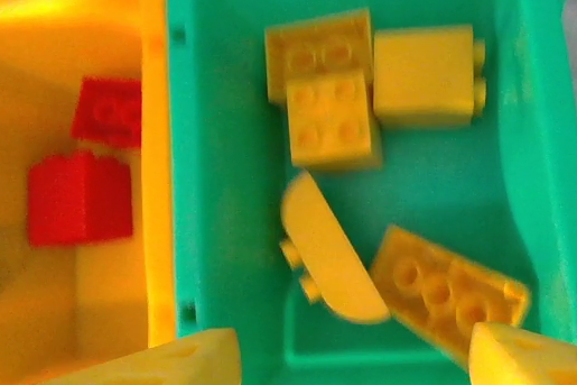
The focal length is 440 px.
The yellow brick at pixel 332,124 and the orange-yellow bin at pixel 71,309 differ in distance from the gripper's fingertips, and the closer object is the yellow brick.
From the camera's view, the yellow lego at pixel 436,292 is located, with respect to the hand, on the right.
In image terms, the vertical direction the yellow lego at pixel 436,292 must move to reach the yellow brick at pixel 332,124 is up.
